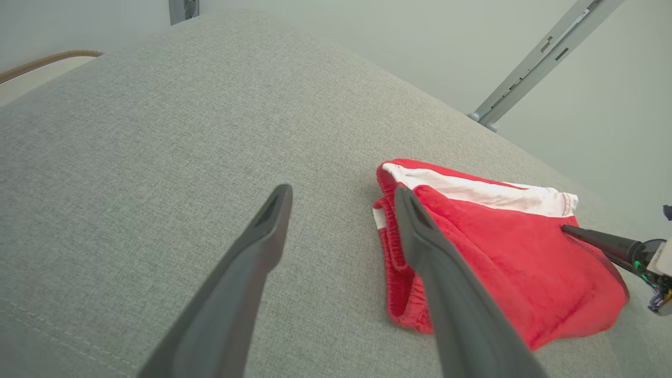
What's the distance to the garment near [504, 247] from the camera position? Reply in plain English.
About 253 millimetres.
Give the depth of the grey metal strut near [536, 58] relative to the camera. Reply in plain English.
Roughly 649 millimetres from the viewpoint.
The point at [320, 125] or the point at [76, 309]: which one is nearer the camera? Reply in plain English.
the point at [76, 309]
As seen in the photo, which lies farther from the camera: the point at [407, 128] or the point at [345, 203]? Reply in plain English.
That would be the point at [407, 128].
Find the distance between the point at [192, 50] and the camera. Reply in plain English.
Estimated at 299 millimetres.
